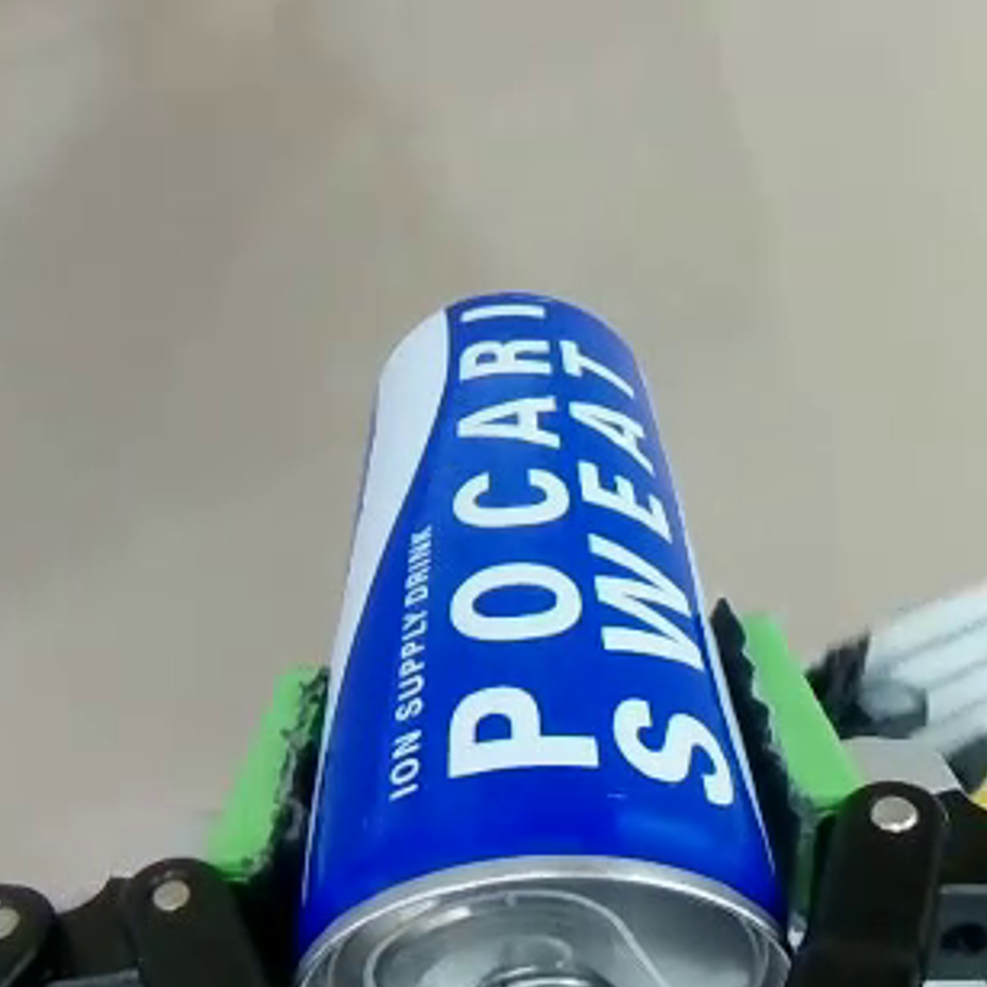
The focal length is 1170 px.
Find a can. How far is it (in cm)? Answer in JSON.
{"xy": [538, 892], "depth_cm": 9.9}
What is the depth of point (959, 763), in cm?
68.2
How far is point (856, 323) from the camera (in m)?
0.421
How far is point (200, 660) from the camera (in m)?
0.417
